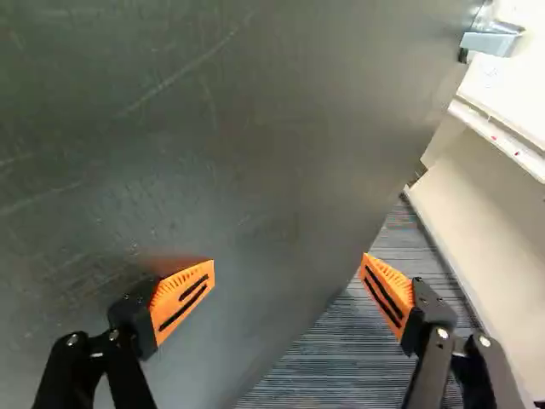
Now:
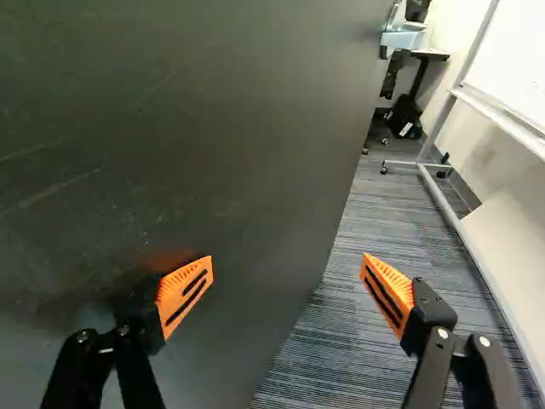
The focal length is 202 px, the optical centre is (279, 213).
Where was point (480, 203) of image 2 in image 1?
[427, 171]
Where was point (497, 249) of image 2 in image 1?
[440, 207]
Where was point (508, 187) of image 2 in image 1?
[446, 153]
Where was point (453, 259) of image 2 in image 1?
[405, 221]
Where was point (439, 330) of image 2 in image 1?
on the gripper
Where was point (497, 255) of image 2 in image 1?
[440, 212]
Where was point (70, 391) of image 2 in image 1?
on the gripper
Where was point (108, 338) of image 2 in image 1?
on the gripper
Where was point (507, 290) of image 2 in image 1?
[449, 241]
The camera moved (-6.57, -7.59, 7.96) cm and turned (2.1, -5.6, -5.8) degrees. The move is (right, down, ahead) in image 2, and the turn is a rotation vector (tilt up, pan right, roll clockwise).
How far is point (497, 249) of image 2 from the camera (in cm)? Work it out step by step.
In image 1: (440, 207)
Lens distortion: too large to triangulate
Depth by eye ≈ 103.0 cm
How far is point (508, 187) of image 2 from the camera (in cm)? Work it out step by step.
In image 1: (446, 153)
Lens distortion: too large to triangulate
Depth by eye ≈ 107.4 cm
